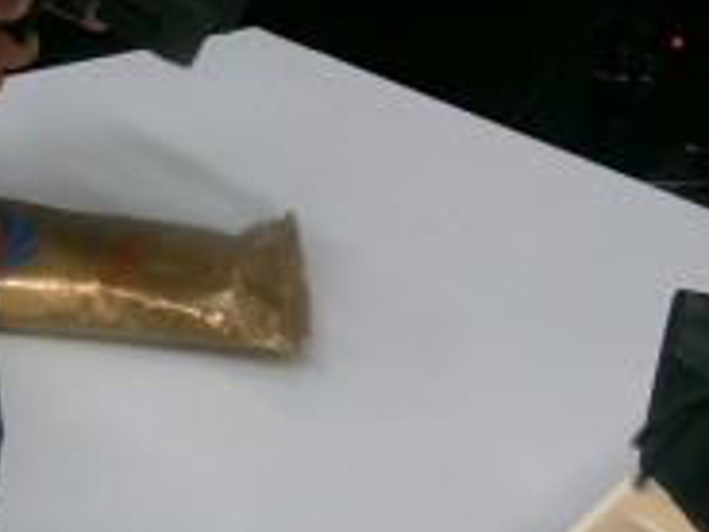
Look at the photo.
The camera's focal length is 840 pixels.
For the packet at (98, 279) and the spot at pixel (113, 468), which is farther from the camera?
packet at (98, 279)
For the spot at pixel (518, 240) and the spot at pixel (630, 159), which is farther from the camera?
spot at pixel (630, 159)
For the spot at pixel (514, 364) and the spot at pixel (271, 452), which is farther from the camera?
spot at pixel (514, 364)
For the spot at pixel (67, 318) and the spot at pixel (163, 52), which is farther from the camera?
spot at pixel (67, 318)
